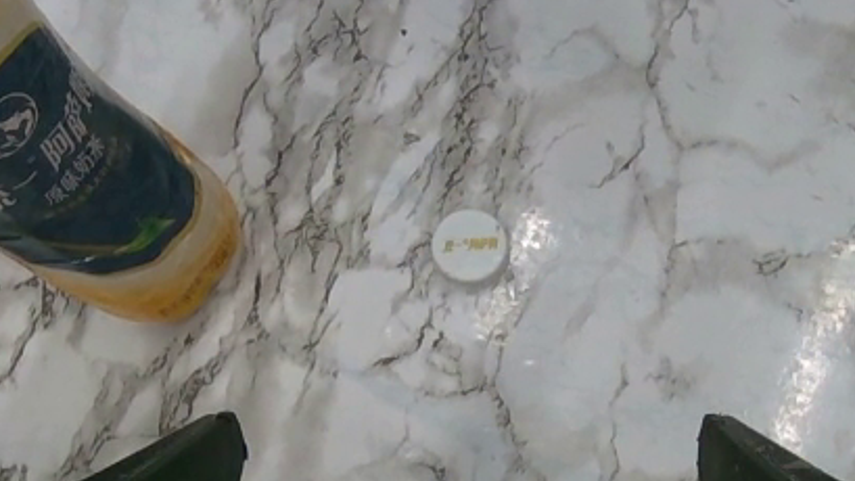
the white cap located at column 469, row 243 grip opening: 0.028 meters.
closest to lens, the blue label located at column 47, row 166 or the white cap located at column 469, row 243: The blue label.
